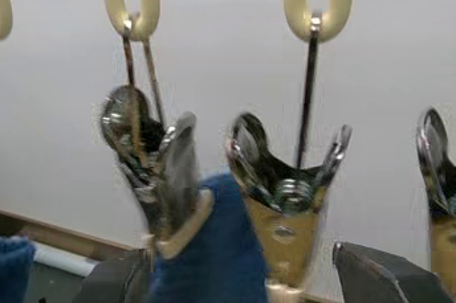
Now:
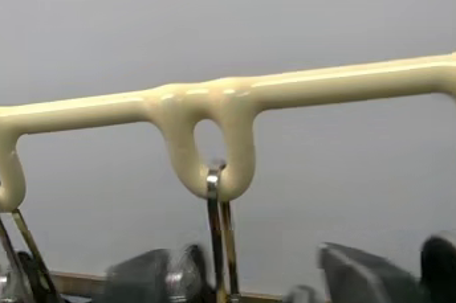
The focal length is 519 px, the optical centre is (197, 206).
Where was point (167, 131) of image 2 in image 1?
moved
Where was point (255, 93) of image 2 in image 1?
moved
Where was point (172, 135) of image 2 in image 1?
moved
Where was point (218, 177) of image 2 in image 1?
moved
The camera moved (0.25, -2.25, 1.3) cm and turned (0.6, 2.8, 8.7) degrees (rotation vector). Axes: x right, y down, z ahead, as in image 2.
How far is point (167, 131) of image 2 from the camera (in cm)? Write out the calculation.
Match in image 1: it moved, so can't triangulate
Estimated depth: about 10.9 cm
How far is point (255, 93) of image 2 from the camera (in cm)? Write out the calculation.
Match in image 1: it moved, so can't triangulate
Estimated depth: about 10.6 cm
